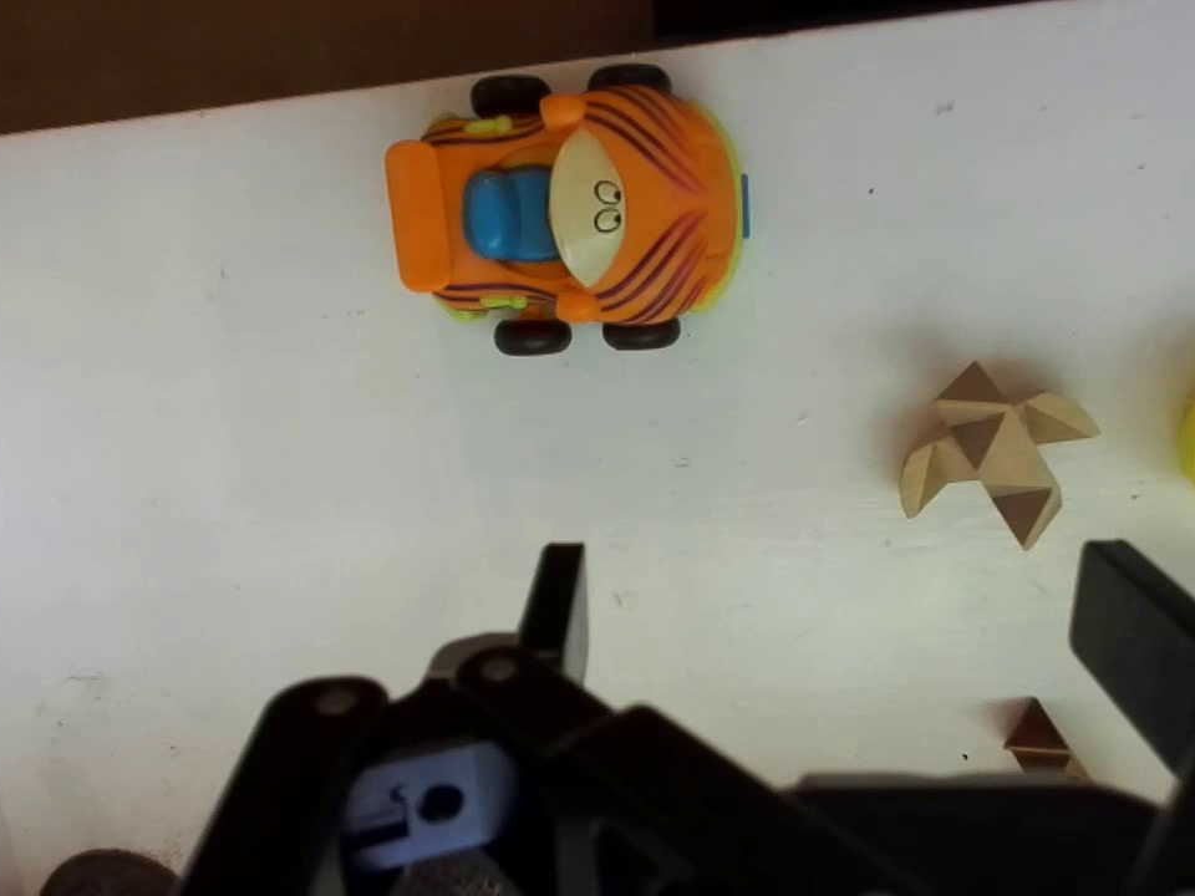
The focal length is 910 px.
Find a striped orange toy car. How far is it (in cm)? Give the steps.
Position in the image: (573, 210)
Opposite edges: (394, 228), (746, 196)
Span in the image = √((746 − 394)² + (228 − 196)²) = 353 px
Physical span ≈ 12.9 cm
Distance = focal length × physical span ÷ span in the image = 910 × 12.9 ÷ 353 = 33.3 cm
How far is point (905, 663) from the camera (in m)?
0.39
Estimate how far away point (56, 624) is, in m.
0.45
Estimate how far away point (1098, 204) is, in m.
0.33
